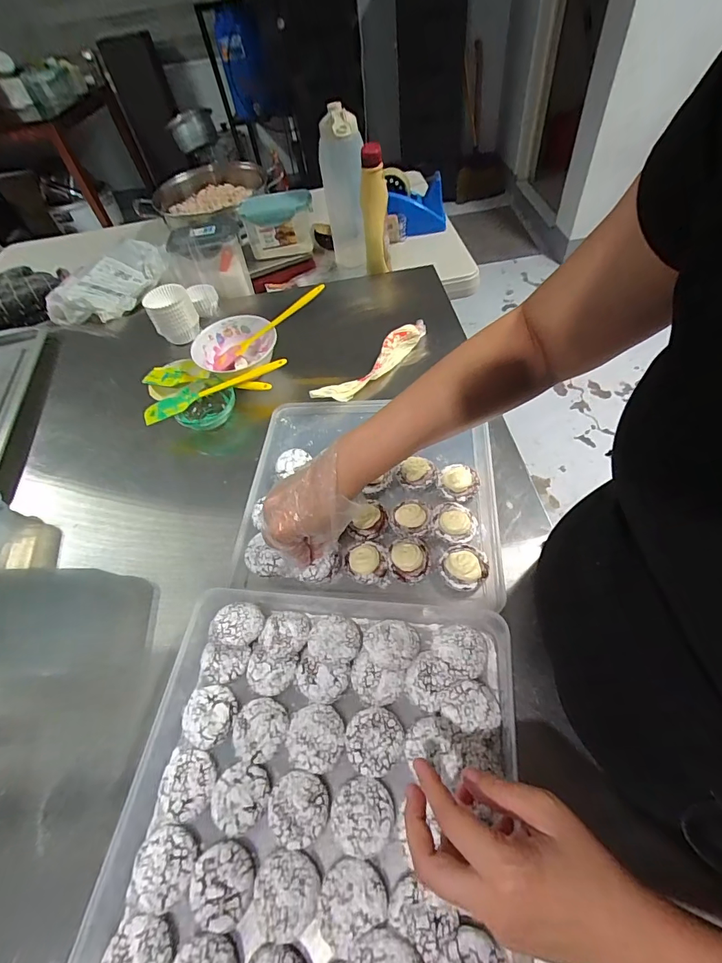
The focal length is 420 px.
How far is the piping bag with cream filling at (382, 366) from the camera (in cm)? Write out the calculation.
Endpoints: (313, 399), (421, 320)
Physical span ≈ 19.8 cm
Span in the image = √((421 − 313)² + (399 − 320)²) = 134 px
Depth = focal length × physical span ÷ span in the image = 420 × 19.8 ÷ 134 = 62.1 cm
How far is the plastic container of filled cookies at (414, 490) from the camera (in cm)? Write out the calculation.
Endpoints: (232, 557), (502, 557)
Physical span ≈ 32.8 cm
Span in the image = 502 − 232 = 270 px
Depth = focal length × physical span ÷ span in the image = 420 × 32.8 ÷ 270 = 51.0 cm
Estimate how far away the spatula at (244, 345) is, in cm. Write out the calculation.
Endpoints: (216, 370), (322, 283)
Physical span ≈ 20.9 cm
Span in the image = √((322 − 216)² + (370 − 283)²) = 137 px
Depth = focal length × physical span ÷ span in the image = 420 × 20.9 ÷ 137 = 64.1 cm
